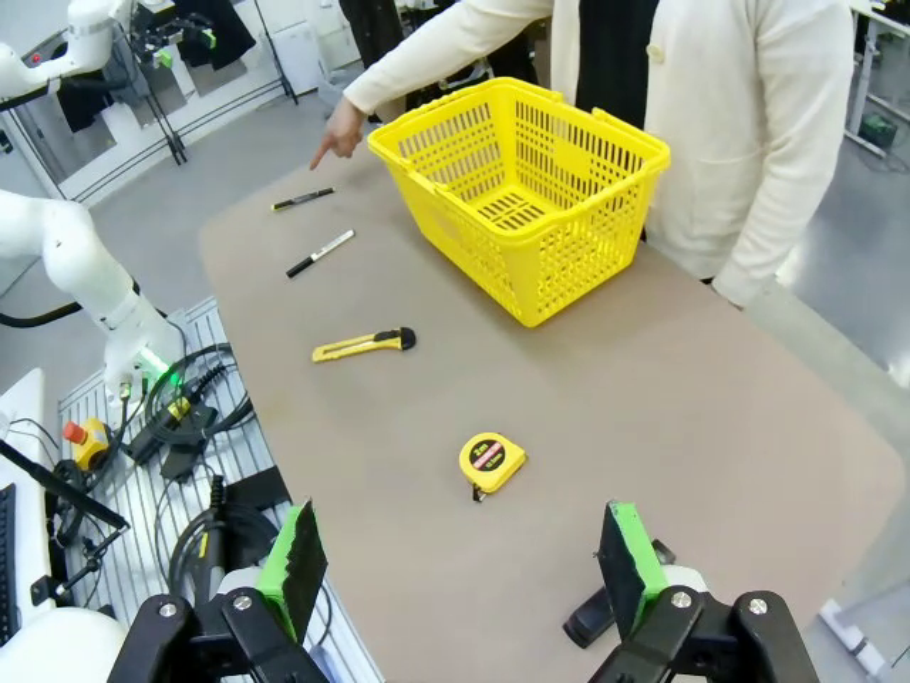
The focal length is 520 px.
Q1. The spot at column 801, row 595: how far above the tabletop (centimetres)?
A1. 0

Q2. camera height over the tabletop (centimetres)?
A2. 51

